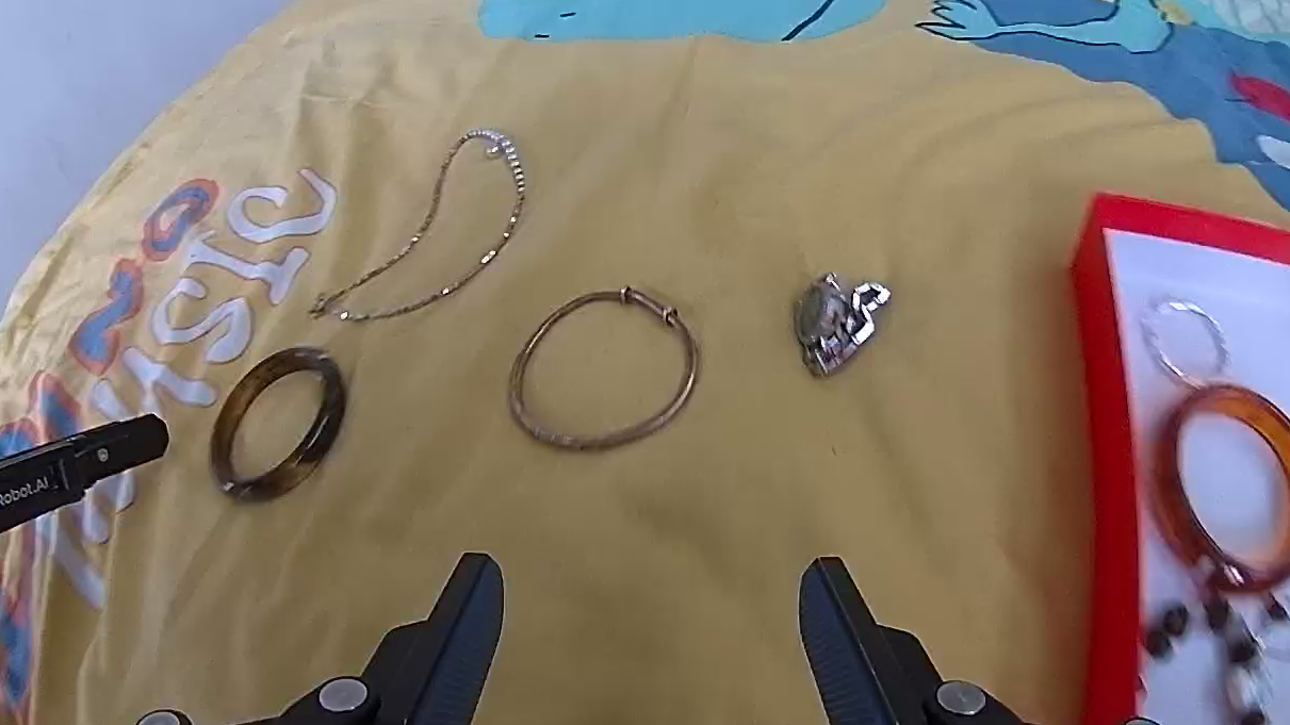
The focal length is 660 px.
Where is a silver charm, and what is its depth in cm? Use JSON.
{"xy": [834, 325], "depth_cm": 22.3}
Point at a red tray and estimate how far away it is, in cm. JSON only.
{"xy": [1094, 357], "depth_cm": 18.0}
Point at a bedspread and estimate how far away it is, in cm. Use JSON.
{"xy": [743, 154], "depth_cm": 27.9}
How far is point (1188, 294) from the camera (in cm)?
19.0
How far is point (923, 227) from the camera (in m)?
0.238
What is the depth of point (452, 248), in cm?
29.3
